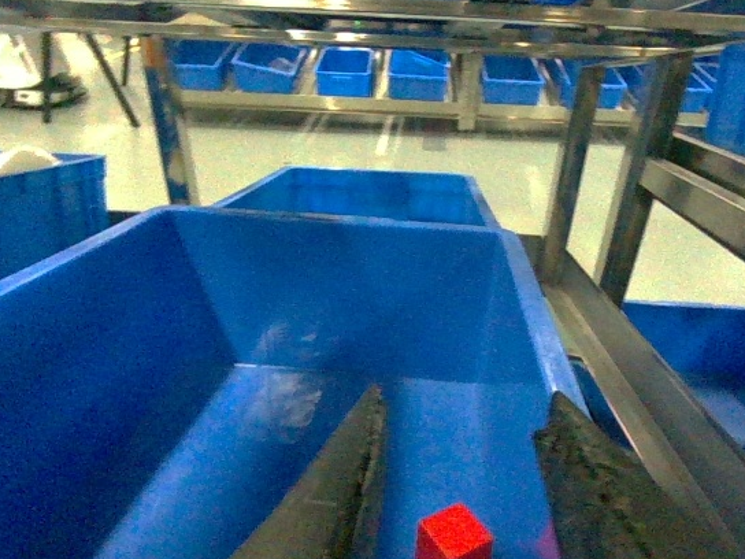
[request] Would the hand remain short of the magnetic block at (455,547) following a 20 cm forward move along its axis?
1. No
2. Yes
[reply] 1.
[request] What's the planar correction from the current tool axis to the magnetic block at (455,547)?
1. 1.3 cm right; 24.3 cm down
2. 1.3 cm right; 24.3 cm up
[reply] 1.
